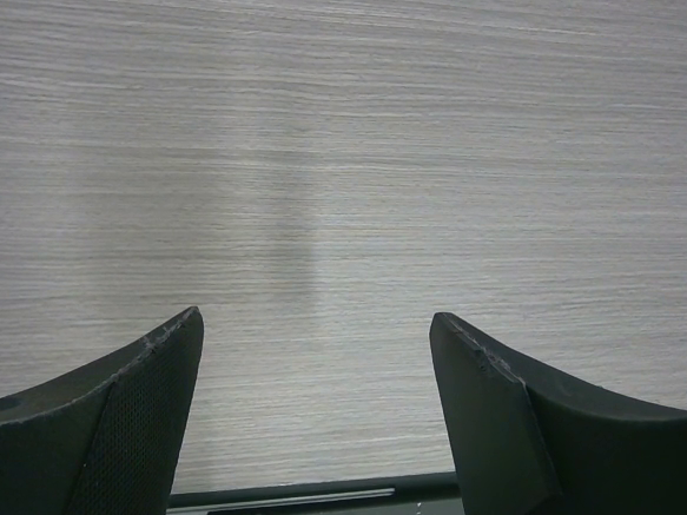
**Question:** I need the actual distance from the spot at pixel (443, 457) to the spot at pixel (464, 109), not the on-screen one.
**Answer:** 0.257 m

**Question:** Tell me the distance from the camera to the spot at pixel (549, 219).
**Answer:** 0.354 m

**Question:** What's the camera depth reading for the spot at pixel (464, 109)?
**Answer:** 0.336 m

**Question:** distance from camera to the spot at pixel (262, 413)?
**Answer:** 0.314 m

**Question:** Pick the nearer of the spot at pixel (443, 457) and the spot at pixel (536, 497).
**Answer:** the spot at pixel (536, 497)

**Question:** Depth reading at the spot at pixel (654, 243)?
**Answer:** 0.375 m

